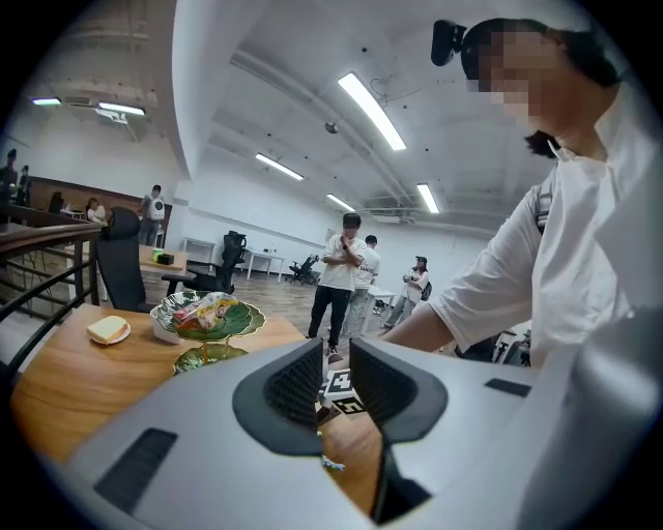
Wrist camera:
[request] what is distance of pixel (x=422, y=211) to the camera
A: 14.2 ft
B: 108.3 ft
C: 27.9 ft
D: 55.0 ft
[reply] A: 14.2 ft
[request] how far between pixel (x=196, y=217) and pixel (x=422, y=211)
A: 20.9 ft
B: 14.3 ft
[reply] A: 20.9 ft
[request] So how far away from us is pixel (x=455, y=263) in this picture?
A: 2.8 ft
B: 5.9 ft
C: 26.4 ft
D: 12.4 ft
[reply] D: 12.4 ft
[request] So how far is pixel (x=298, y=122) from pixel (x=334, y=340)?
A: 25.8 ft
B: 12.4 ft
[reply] B: 12.4 ft
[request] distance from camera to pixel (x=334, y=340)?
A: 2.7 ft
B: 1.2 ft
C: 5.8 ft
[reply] C: 5.8 ft
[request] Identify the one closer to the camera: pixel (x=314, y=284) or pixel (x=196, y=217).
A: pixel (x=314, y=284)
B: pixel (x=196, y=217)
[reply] B: pixel (x=196, y=217)
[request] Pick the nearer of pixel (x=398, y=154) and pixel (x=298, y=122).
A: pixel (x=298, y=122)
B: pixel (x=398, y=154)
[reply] A: pixel (x=298, y=122)
